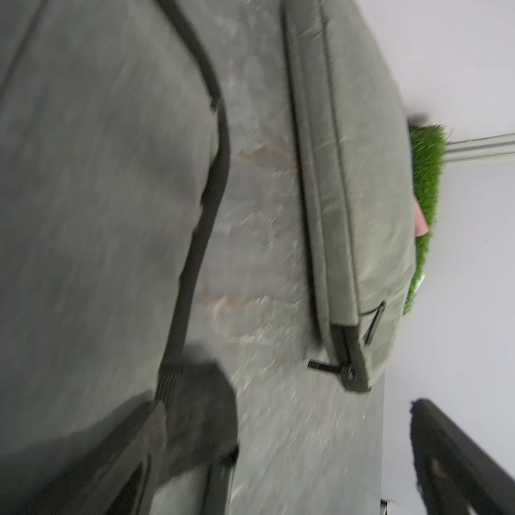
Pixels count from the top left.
How far is the grey fabric near (14,363) from the end effector fingertips?
Answer: The grey fabric near (14,363) is 7.3 centimetres away.
